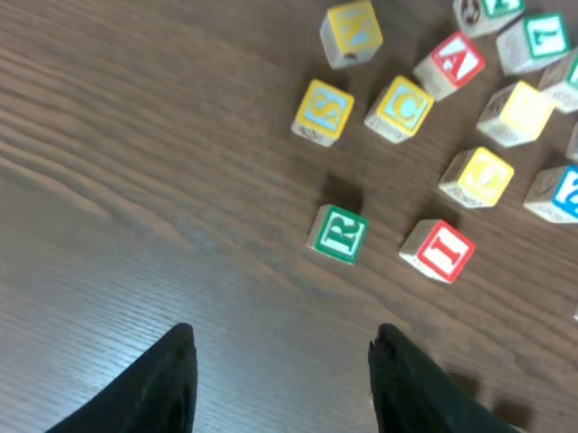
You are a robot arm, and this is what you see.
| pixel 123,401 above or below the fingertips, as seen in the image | below |
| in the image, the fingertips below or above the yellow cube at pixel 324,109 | below |
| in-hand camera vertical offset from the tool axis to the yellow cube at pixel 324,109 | up 6 millimeters |
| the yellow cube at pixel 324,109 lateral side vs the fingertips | right |
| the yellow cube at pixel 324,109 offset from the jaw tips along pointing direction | 193 millimeters |
